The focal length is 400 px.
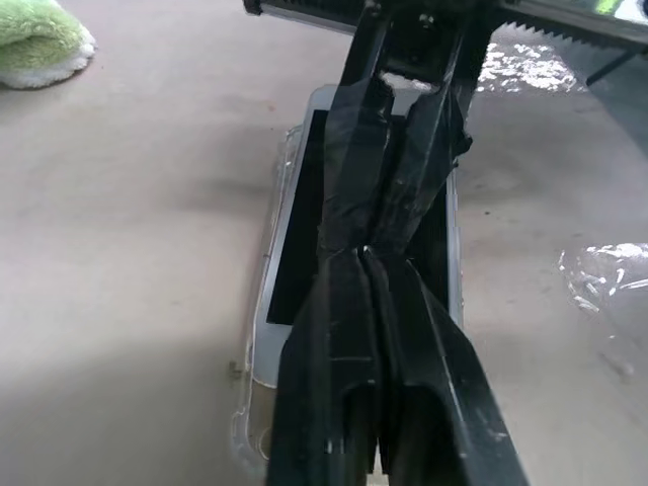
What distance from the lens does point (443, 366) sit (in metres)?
0.061

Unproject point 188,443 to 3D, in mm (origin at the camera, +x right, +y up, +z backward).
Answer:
(-34, -50, -98)

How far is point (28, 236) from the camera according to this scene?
0.134m

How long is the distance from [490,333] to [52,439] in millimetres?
122

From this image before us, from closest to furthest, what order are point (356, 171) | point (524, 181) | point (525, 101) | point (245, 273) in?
point (356, 171) < point (245, 273) < point (524, 181) < point (525, 101)

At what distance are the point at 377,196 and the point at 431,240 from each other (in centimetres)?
3.9

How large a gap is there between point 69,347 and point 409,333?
3.89 inches

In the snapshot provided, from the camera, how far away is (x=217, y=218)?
142 mm

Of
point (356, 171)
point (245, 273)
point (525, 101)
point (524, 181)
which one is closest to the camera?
point (356, 171)

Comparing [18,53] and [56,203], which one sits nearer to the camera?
[56,203]

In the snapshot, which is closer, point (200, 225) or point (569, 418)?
point (569, 418)

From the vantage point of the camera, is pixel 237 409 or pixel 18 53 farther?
pixel 18 53

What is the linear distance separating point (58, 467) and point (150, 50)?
0.196 metres

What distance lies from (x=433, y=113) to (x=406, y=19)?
0.032m

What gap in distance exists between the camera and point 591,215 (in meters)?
0.153

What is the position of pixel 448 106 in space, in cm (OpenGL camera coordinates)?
(3.0, 3.4, -9.9)

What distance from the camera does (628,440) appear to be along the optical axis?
0.105 m

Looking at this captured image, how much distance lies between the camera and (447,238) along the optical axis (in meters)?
0.127

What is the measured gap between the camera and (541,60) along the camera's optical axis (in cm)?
22.3

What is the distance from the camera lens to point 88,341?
4.44 inches

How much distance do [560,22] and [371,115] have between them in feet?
0.185

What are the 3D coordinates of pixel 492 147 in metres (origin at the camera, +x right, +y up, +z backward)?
(0.073, 0.043, -0.174)

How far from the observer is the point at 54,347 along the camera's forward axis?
0.364 feet
